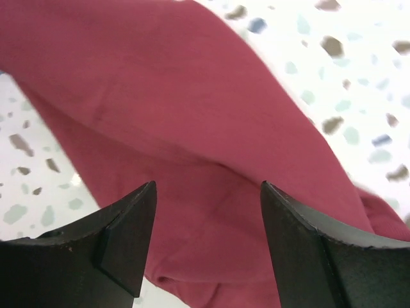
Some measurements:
What's the straight-line gap from fingertip to the red cloth seen at (193, 96)? I need it in millimetres. Number only. -> 97
